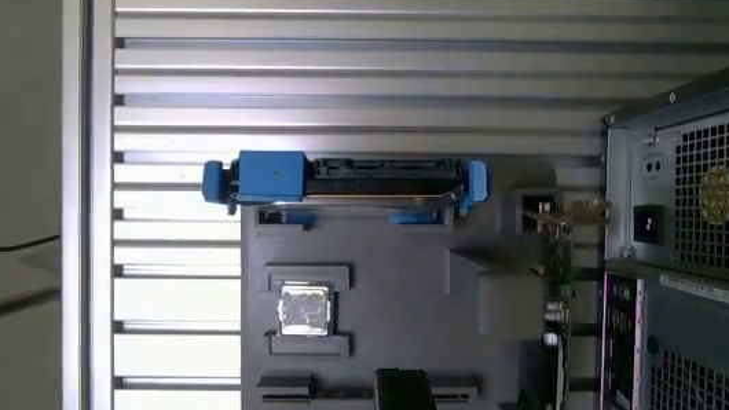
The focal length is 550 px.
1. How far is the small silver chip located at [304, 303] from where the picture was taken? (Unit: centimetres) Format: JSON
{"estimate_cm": 36.0}
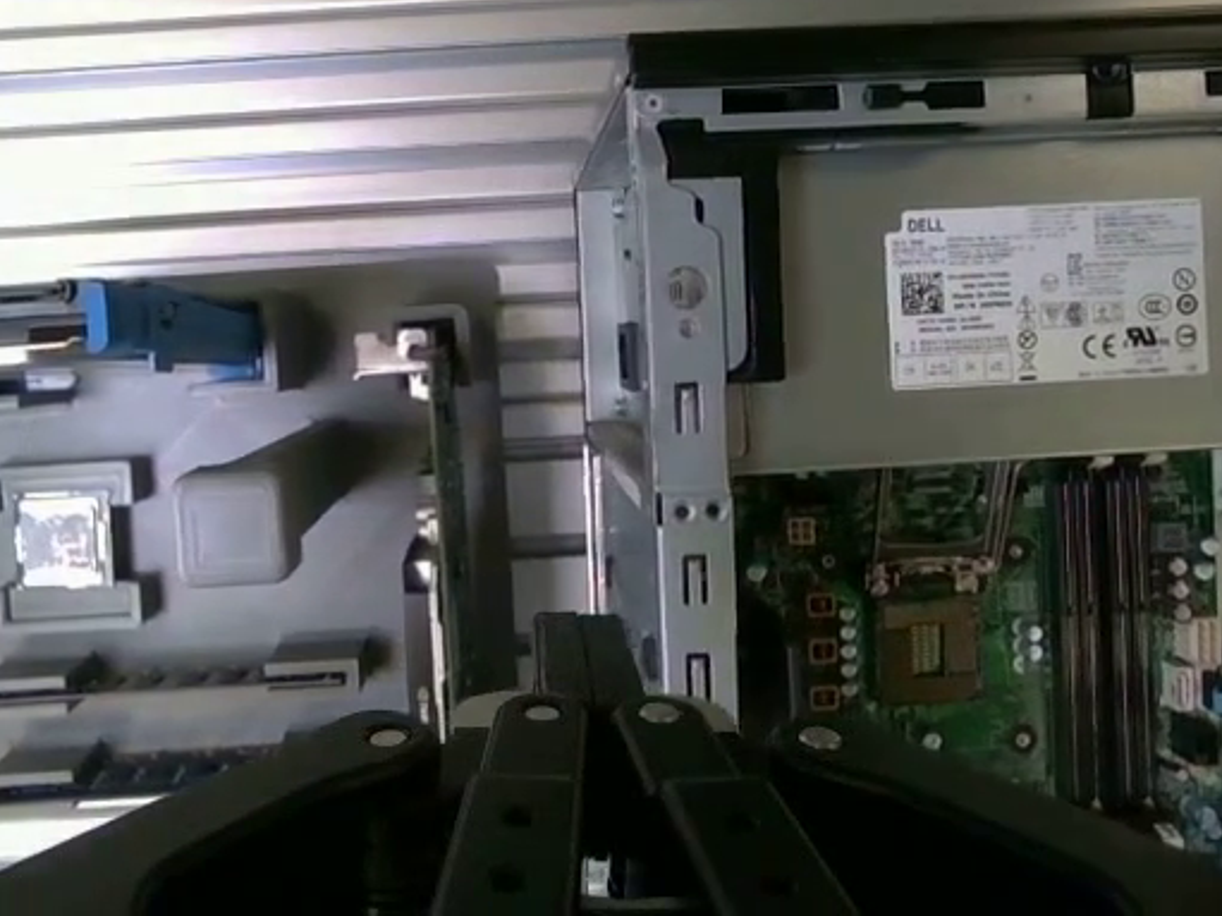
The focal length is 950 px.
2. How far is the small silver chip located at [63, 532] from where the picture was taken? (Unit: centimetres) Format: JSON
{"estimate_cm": 36.0}
